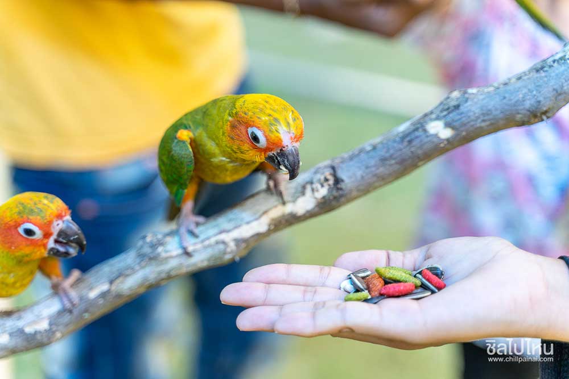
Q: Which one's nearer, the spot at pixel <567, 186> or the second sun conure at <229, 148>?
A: the second sun conure at <229, 148>
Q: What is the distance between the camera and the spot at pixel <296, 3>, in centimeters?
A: about 60.1 cm
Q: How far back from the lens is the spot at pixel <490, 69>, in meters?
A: about 0.633 m
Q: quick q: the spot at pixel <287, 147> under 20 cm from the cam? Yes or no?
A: no
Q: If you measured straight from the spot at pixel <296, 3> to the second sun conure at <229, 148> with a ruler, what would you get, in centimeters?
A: about 17.1 cm
